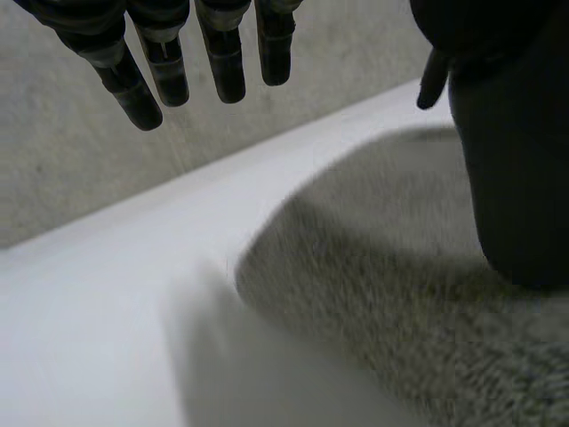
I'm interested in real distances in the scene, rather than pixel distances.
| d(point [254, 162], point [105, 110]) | 26.3 centimetres. |
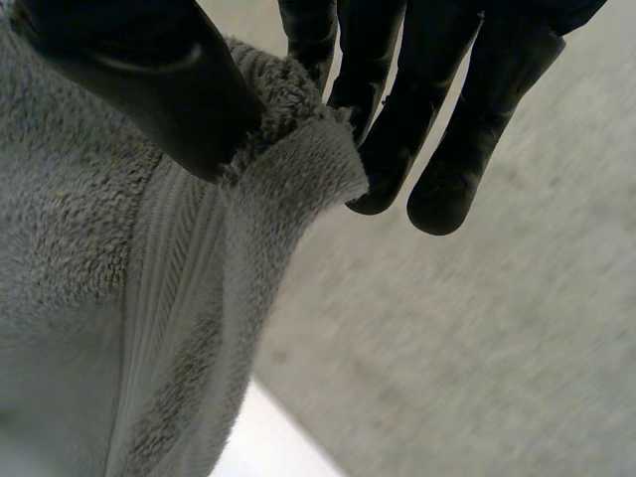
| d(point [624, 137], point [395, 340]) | 47.7 centimetres. |
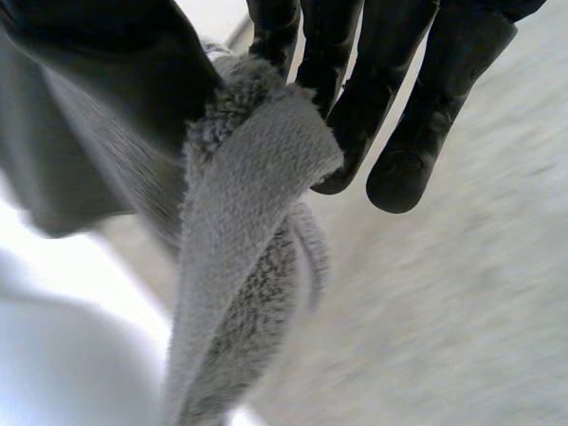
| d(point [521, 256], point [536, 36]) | 37.9 centimetres. |
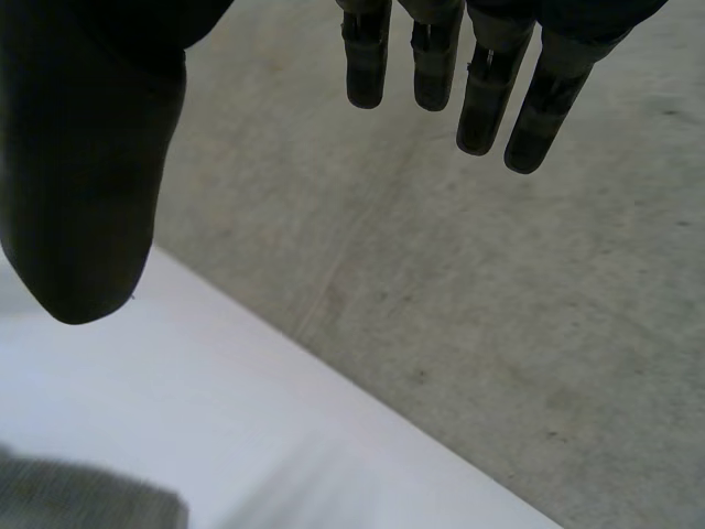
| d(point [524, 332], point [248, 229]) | 48.5 centimetres. |
